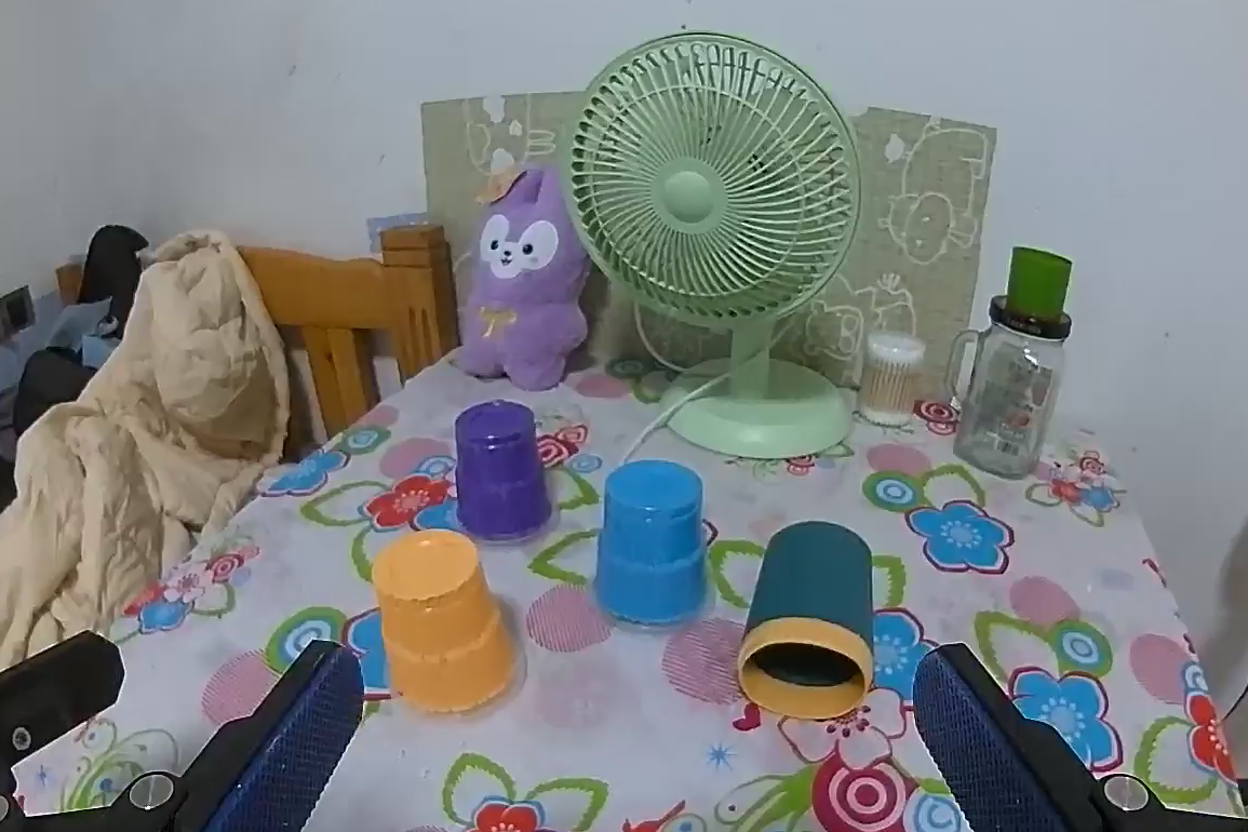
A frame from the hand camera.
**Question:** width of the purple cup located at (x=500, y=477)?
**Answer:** 5.8 cm

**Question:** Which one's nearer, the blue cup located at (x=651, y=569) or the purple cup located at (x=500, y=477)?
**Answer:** The blue cup

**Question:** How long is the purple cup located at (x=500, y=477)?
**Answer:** 9.3 cm

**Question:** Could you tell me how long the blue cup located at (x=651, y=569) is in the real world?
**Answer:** 9.2 cm

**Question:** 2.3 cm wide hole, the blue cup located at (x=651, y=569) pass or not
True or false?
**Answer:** False

